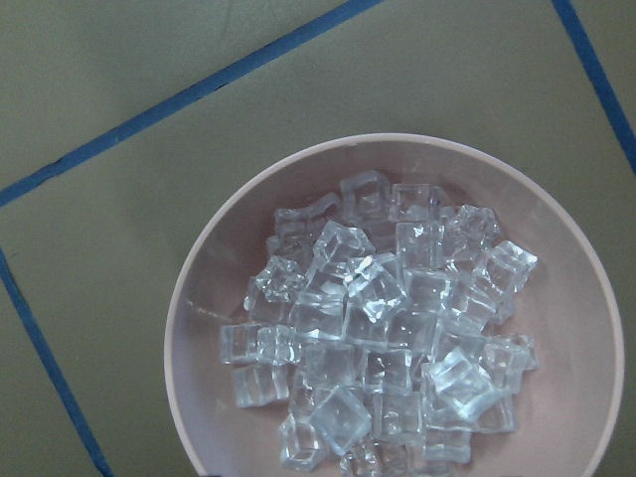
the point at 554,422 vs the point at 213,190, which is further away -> The point at 213,190
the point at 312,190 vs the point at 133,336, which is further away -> The point at 133,336
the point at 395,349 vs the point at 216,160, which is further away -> The point at 216,160
